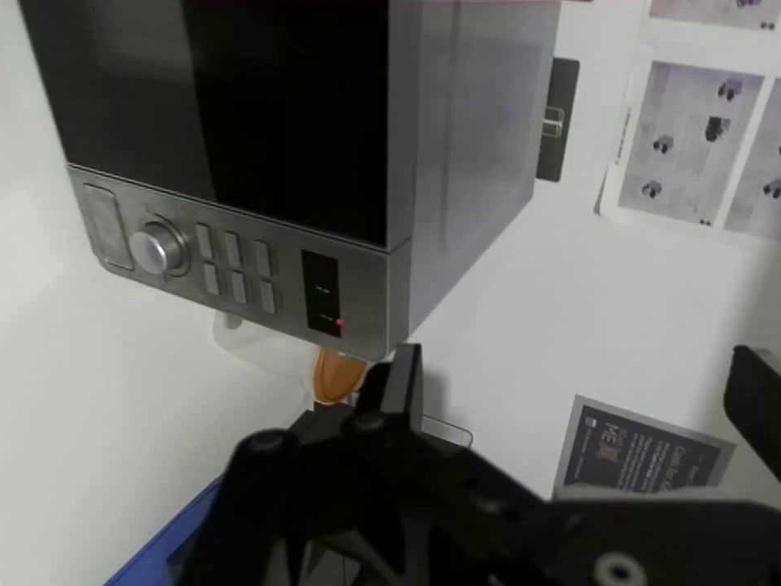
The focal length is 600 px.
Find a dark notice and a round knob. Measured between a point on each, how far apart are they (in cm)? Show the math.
Dark notice: pixel (641, 451), depth ≈ 92.0 cm
Round knob: pixel (157, 249), depth ≈ 36.2 cm
Difference in the image plane ≈ 52.1 cm
Depth difference = 92.0 - 36.2 = 55.8 cm
Total distance = √(difference in the image plane² + depth difference²) = √(52.1² + 55.8²) = 76.3 cm
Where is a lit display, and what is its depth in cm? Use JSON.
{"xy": [322, 290], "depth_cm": 33.3}
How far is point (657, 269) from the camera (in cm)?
75.9
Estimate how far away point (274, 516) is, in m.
0.090
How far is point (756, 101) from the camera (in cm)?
63.3
